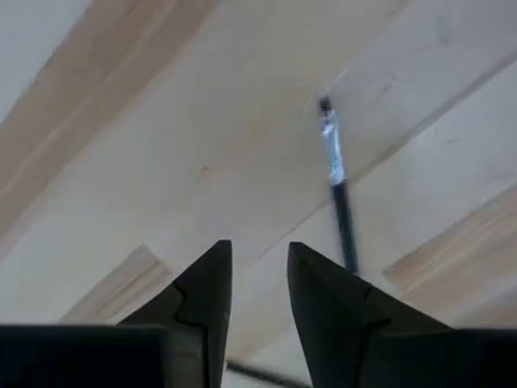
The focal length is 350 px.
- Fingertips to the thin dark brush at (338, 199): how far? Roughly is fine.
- From the fingertips, the distance to the thin dark brush at (338, 199) comes to 0.07 m.
